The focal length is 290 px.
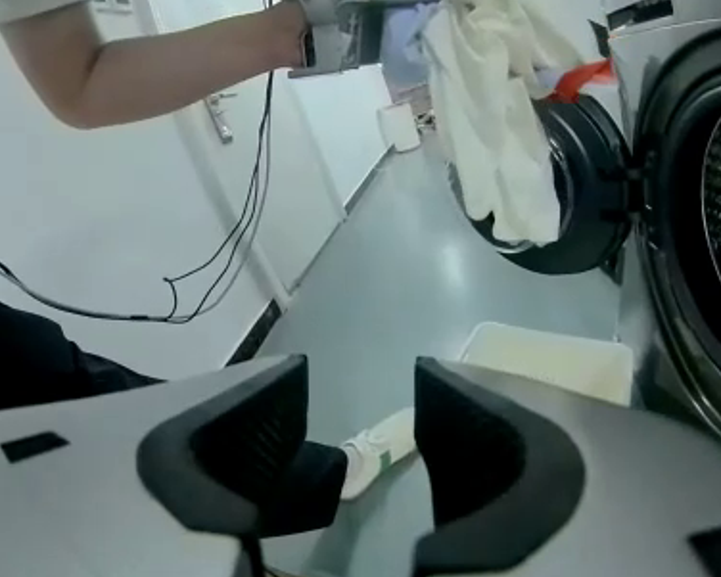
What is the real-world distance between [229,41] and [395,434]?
30.83 inches

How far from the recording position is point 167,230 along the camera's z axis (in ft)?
2.90

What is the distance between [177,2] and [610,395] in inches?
82.15

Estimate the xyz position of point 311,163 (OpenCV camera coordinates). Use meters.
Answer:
(-0.345, -0.849, 1.851)

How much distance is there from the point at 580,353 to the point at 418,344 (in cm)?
49.5

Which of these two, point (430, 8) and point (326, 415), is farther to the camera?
point (326, 415)

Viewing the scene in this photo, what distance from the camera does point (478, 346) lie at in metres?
0.70

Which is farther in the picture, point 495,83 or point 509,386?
point 495,83

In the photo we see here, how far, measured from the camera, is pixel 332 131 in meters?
2.26

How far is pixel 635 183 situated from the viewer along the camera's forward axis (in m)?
0.35

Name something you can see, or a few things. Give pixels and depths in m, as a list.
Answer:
- cream garment [499, 102]: 0.190 m
- white perforated basket [547, 359]: 0.636 m

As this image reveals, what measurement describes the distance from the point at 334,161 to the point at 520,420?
2.41m

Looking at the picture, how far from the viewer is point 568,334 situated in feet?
2.44

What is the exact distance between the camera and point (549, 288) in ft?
3.03

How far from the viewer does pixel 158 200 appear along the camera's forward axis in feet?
2.78

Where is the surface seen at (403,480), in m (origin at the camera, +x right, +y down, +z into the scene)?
(0.094, 0.442, 0.627)

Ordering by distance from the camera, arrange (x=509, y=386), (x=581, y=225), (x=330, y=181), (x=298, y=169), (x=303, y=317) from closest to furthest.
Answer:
(x=509, y=386) < (x=581, y=225) < (x=303, y=317) < (x=298, y=169) < (x=330, y=181)

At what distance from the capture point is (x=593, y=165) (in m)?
0.38
